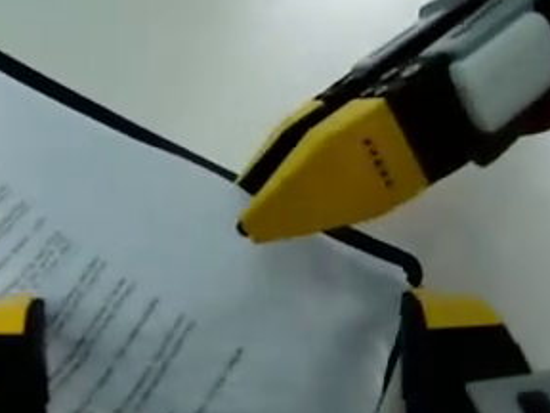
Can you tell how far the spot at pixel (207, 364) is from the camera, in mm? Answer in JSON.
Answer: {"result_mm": 119}
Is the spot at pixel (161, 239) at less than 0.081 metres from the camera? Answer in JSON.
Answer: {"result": false}
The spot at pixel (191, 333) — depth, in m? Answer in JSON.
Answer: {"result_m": 0.12}
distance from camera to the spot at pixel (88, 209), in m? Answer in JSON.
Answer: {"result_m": 0.14}
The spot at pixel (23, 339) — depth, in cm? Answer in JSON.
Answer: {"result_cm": 8}
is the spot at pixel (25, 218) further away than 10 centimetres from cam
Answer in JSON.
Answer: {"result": true}
